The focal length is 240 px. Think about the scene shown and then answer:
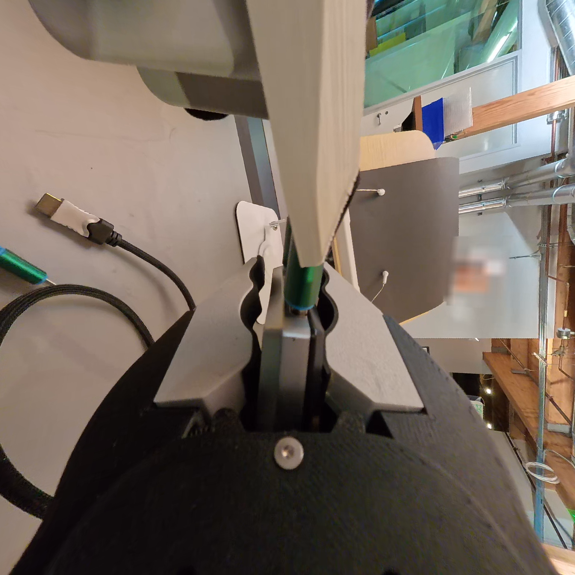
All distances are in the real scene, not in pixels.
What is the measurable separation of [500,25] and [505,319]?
13.581ft

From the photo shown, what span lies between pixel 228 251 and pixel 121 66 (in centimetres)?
23.3

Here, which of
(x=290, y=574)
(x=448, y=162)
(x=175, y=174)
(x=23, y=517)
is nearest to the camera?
(x=290, y=574)

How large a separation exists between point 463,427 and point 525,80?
4471mm

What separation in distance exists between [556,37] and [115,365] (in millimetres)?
4269

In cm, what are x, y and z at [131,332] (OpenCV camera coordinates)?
(-15.3, 4.4, 23.6)

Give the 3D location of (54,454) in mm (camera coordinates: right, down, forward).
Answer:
(-171, 123, 177)

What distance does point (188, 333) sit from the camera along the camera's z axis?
0.274 ft

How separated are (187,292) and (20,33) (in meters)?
0.236

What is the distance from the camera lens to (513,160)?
9.737 ft

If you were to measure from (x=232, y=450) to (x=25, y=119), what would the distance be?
0.275 m

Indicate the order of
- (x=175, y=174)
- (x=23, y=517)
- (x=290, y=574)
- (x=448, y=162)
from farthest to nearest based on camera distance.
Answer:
(x=448, y=162) > (x=175, y=174) > (x=23, y=517) > (x=290, y=574)

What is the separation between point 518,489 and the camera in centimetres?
485.3

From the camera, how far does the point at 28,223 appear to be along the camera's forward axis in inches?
6.93

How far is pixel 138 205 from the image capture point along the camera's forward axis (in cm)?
25.4

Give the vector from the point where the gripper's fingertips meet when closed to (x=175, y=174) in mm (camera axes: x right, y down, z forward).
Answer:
(-142, -127, 150)

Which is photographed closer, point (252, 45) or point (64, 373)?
point (252, 45)

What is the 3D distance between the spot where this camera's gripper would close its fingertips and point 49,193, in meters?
0.199

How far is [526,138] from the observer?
287.8cm

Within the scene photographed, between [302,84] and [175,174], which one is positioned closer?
[302,84]

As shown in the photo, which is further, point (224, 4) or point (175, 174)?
point (175, 174)

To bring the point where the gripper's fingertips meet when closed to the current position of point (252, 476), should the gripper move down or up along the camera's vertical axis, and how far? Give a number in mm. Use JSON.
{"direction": "down", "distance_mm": 51}

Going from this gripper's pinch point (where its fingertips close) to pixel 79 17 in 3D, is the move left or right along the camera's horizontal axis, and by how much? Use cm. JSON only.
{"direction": "left", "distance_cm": 3.6}

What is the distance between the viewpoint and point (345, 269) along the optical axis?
388 millimetres

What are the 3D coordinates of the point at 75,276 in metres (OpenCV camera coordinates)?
(-0.175, -0.009, 0.199)

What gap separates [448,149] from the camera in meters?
3.200

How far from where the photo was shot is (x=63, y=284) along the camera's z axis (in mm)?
183
